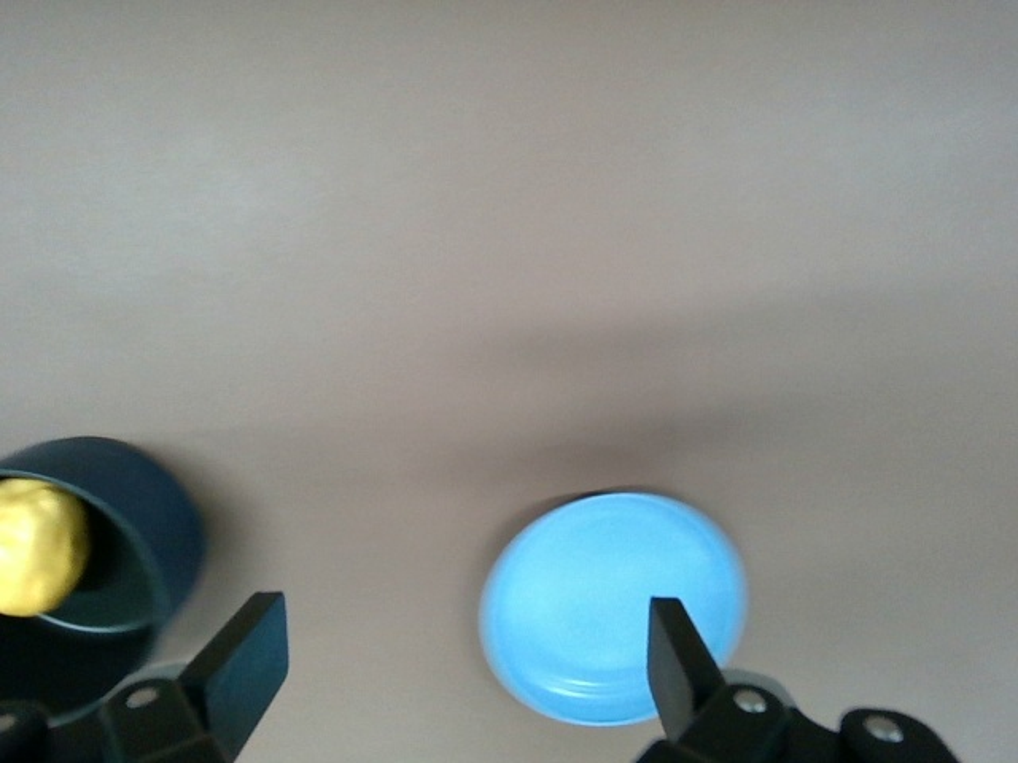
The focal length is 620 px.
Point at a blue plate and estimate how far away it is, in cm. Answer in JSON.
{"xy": [570, 587], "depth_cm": 47.9}
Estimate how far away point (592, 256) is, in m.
0.436
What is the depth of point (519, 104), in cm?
41.2
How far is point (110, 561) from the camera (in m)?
0.436
